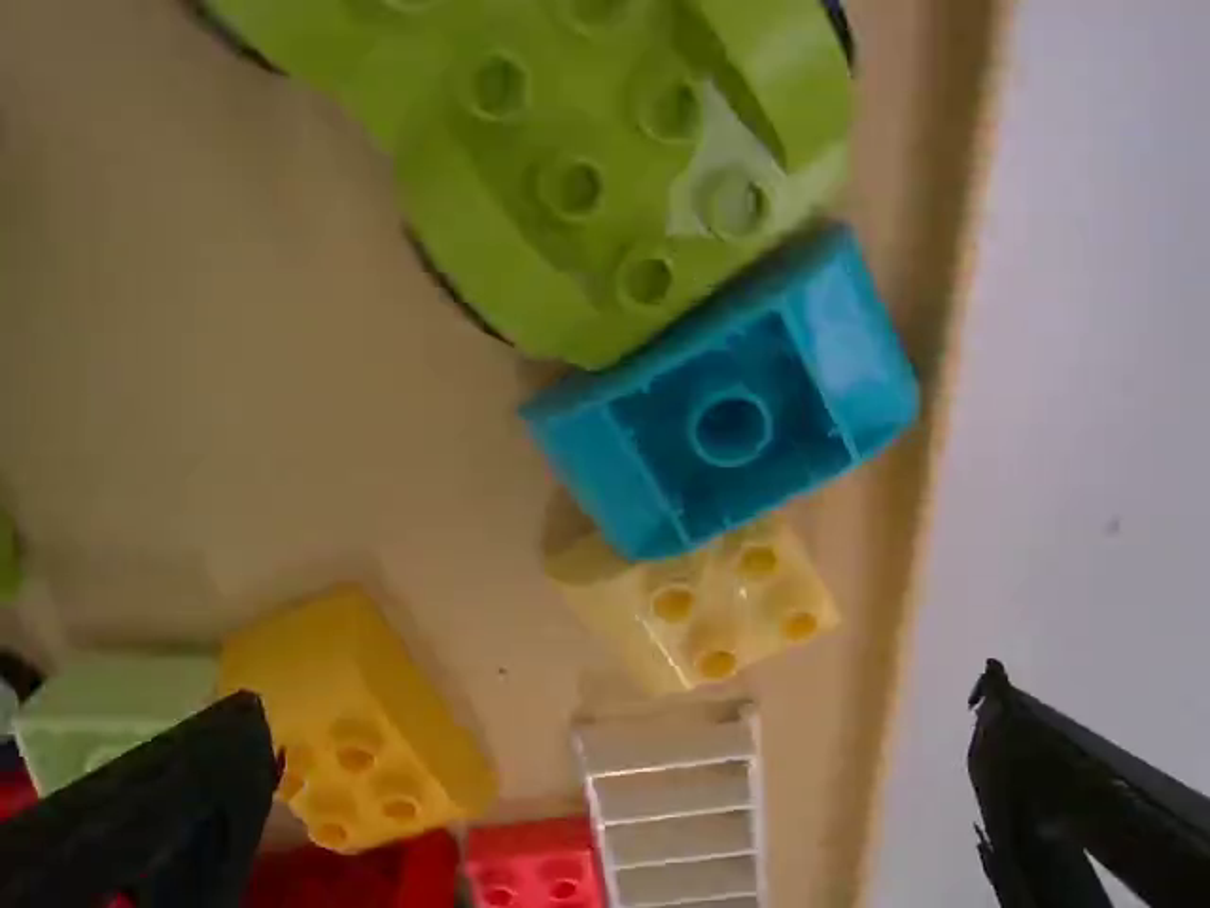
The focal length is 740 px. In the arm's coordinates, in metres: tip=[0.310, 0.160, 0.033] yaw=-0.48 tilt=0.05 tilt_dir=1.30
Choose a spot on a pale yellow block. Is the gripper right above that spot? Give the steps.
Pale yellow block: pixel (717, 610)
Going straight down, the gripper lands at: (626, 571)
Offset right in the picture ≈ 0.017 m
Offset up in the picture ≈ -0.008 m
Picture right, in the arm's axes = (cos(yaw), sin(yaw)) = (cos(-0.48), sin(-0.48)) = (0.887, -0.462)
Picture up, in the arm's axes = (-sin(yaw), cos(yaw)) = (0.462, 0.887)
Move = offset right × picture right + offset up × picture up = 0.017 × (0.887, -0.462) + (-0.008) × (0.462, 0.887) = (0.011, -0.015) m
Goal = tip + move = (0.310, 0.160) + (0.011, -0.015) = (0.321, 0.145) m
Length of the move = √(0.011² + (-0.015)²) = 0.019 m
Lined up (within 0.02 m)? 0.019 < 0.02, so yes
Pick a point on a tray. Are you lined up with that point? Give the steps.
Tray: pixel (248, 419)
Going straight down, the gripper lands at: (626, 571)
Offset right in the picture ≈ -0.070 m
Offset up in the picture ≈ 0.023 m
Picture right, in the arm's axes = (cos(yaw), sin(yaw)) = (cos(-0.48), sin(-0.48)) = (0.887, -0.462)
Picture up, in the arm's axes = (-sin(yaw), cos(yaw)) = (0.462, 0.887)
Move = offset right × picture right + offset up × picture up = -0.070 × (0.887, -0.462) + 0.023 × (0.462, 0.887) = (-0.051, 0.053) m
Goal = tip + move = (0.310, 0.160) + (-0.051, 0.053) = (0.259, 0.213) m
Length of the move = √((-0.051)² + 0.053²) = 0.074 m
Lined up (within 0.02 m)? 0.074 ≥ 0.02, so no
